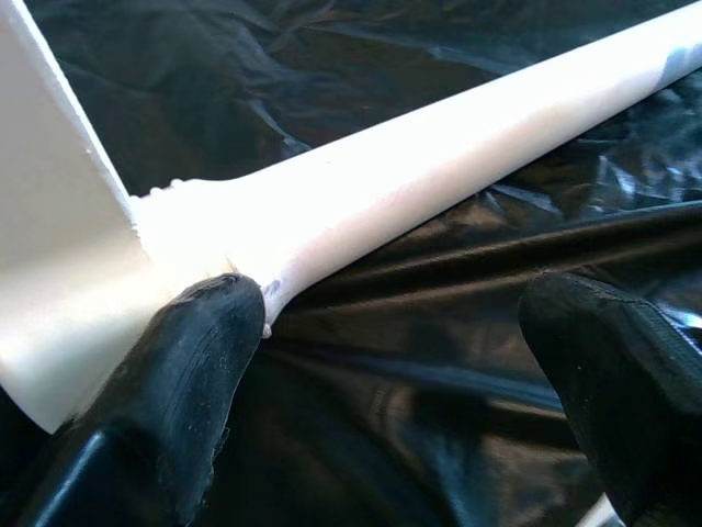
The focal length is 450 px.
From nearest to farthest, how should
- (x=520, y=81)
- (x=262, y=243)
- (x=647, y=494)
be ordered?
(x=647, y=494), (x=262, y=243), (x=520, y=81)

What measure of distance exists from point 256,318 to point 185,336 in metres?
0.023

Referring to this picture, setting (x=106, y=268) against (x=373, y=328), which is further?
(x=373, y=328)

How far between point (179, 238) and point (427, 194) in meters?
0.074

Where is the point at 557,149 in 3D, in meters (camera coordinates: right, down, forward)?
(0.077, -0.044, 0.169)

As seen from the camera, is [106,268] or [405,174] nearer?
[106,268]

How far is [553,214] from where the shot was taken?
152mm

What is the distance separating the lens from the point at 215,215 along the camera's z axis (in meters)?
0.103

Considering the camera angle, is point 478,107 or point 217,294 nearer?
point 217,294

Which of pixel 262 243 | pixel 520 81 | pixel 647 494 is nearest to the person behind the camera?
pixel 647 494

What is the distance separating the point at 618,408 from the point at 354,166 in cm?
8.7

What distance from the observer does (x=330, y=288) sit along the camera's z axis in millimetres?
133

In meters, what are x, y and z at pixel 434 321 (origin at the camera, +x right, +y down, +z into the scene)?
(0.023, 0.017, 0.132)

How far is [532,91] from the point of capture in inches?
5.90

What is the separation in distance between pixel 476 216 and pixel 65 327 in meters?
0.119

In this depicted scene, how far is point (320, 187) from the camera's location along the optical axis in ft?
0.396

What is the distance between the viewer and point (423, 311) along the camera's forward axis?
5.26 inches

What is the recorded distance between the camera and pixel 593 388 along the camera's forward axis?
0.075 m

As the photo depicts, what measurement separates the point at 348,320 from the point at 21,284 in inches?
3.09

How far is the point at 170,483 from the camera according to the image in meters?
0.061

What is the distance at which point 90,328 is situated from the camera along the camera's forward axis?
0.273ft

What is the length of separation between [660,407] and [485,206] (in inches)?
3.92

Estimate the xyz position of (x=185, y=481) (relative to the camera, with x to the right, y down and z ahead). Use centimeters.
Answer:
(-2.5, 3.2, 6.5)
